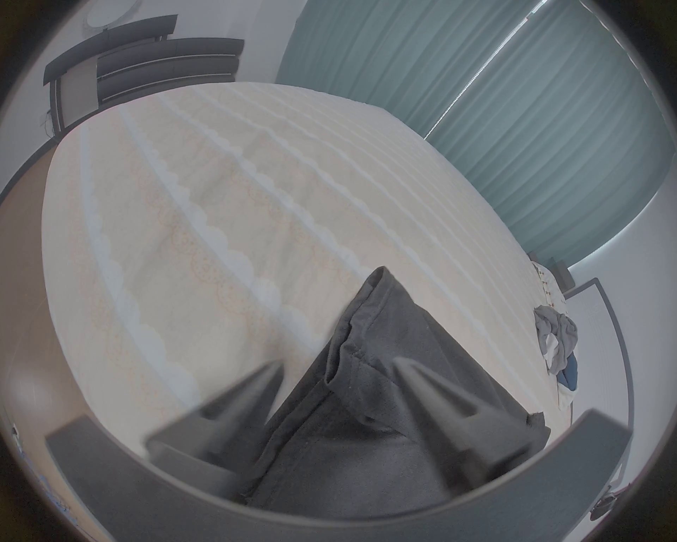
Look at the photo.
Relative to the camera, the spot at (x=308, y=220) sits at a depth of 6.5 inches.
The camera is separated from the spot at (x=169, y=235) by 4.0 inches.
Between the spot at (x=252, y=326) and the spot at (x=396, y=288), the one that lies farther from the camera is the spot at (x=396, y=288).
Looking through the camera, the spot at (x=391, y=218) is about 9.0 inches away.
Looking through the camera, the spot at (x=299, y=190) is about 7.1 inches away.
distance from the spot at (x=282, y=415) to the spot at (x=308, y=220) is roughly 6.0 inches
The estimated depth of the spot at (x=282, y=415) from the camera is 3.4 inches.
